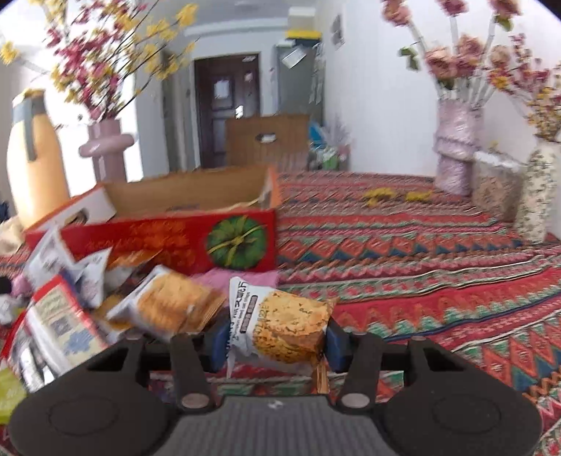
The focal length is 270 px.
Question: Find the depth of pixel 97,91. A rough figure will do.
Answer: That's 0.43 metres.

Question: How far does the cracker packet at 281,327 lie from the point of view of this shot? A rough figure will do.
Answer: 0.11 metres.

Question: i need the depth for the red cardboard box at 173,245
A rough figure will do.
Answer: Its depth is about 0.25 metres.

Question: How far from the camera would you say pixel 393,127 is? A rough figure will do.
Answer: Pixel 393,127 sits about 1.23 metres away.

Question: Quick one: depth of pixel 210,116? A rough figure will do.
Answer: 4.38 metres.

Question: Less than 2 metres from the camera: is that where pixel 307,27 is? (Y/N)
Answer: N

